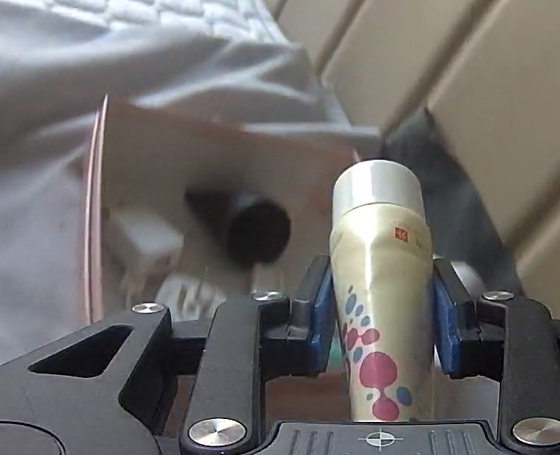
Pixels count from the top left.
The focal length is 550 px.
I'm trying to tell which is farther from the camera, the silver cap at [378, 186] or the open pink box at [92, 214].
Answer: the open pink box
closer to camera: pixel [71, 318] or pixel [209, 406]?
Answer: pixel [209, 406]
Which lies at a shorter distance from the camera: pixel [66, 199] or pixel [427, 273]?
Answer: pixel [427, 273]
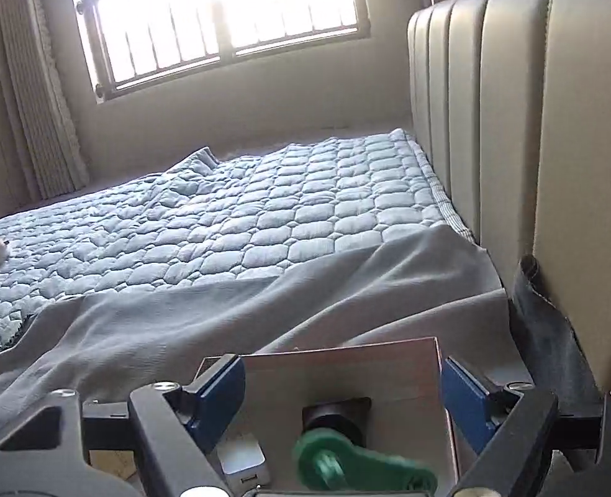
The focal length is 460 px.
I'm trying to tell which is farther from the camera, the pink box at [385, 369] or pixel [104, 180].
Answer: pixel [104, 180]
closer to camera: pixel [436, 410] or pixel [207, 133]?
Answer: pixel [436, 410]
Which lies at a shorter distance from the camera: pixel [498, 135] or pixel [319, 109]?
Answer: pixel [498, 135]
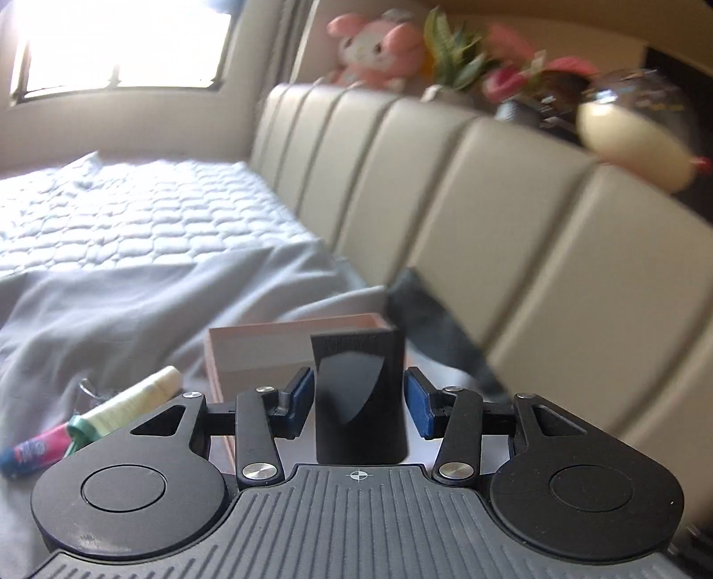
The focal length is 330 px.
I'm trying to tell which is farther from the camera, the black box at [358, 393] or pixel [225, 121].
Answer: pixel [225, 121]
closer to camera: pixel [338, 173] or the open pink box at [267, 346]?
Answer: the open pink box at [267, 346]
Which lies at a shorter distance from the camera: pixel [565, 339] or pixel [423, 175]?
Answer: pixel [565, 339]
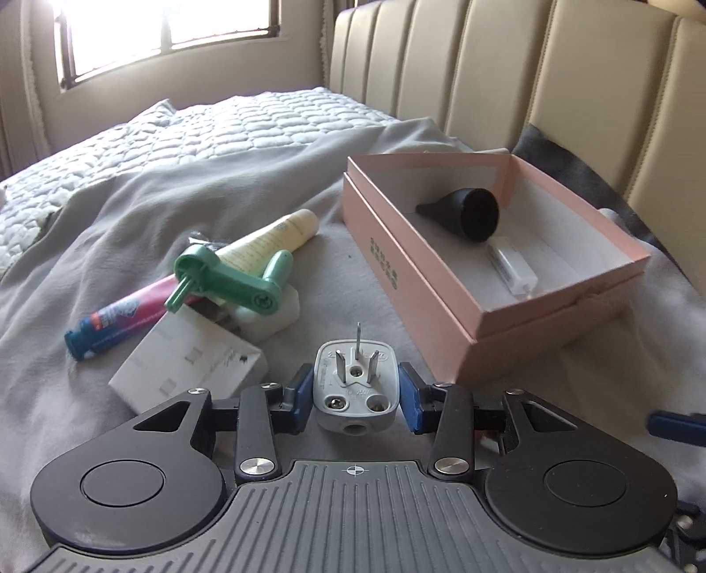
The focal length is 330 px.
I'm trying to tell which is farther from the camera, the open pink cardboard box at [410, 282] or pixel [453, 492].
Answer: the open pink cardboard box at [410, 282]
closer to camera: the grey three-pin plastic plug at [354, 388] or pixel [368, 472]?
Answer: pixel [368, 472]
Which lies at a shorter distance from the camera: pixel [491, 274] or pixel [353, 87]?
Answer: pixel [491, 274]
